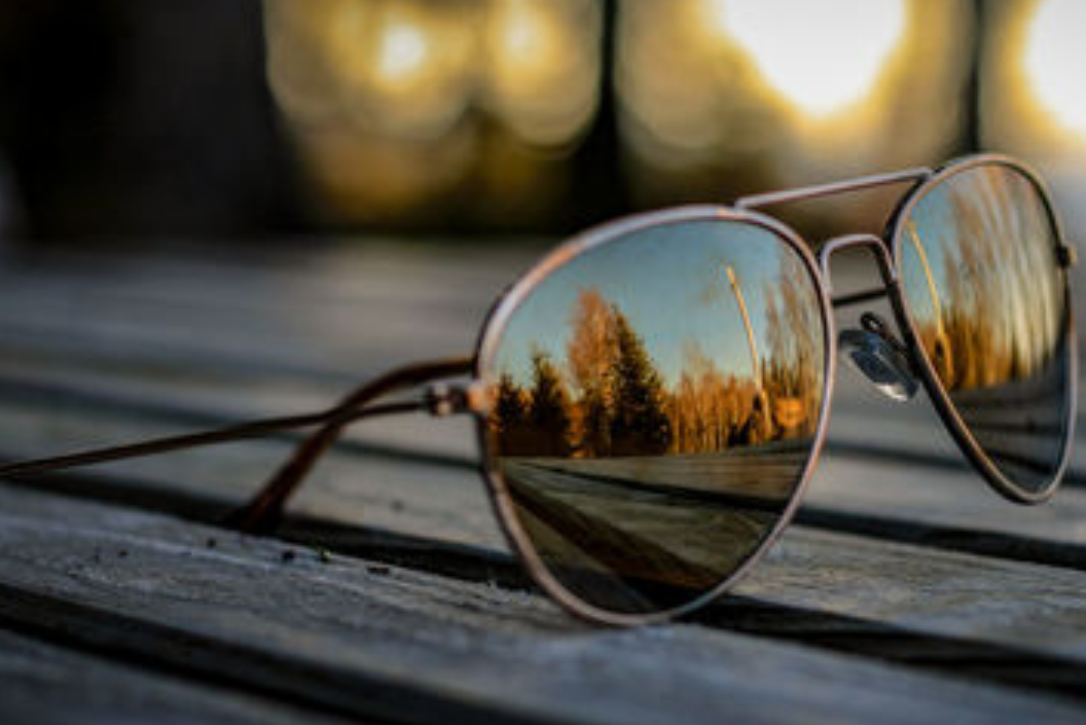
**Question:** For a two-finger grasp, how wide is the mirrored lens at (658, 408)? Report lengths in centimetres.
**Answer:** 5.2 centimetres

